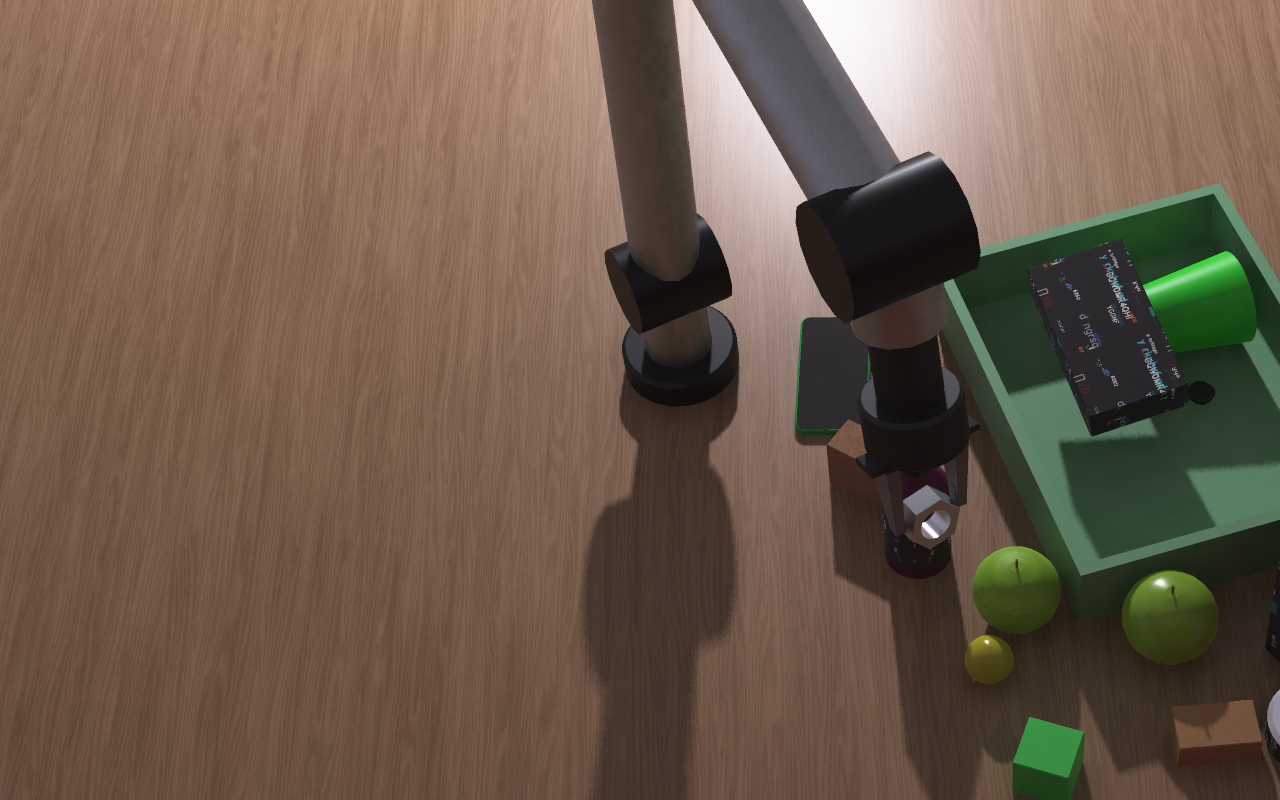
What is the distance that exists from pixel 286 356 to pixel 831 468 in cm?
59.6

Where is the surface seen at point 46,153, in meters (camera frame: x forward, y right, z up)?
(2.680, -0.677, 0.281)

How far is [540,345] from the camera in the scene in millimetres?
2407

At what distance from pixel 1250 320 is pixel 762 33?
0.81 metres

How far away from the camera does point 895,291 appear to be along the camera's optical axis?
1570mm

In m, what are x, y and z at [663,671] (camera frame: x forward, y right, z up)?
(2.138, 0.021, -0.247)

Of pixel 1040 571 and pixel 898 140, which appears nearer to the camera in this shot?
pixel 1040 571

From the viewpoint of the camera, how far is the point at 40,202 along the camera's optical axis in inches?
103.53

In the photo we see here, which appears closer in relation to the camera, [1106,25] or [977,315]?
[977,315]

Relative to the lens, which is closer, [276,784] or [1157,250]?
[276,784]

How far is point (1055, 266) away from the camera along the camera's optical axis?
2236 mm

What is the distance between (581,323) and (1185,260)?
0.62 metres

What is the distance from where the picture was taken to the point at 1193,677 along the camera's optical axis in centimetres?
206.9

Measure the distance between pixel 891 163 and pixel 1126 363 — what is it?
657 mm

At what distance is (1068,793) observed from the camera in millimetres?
1986

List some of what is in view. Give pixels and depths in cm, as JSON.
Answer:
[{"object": "ball", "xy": [989, 659], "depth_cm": 205.9}, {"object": "key", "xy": [1200, 392], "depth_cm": 226.1}]

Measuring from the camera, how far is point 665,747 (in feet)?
6.85

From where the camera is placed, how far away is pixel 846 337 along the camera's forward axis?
2.35 metres
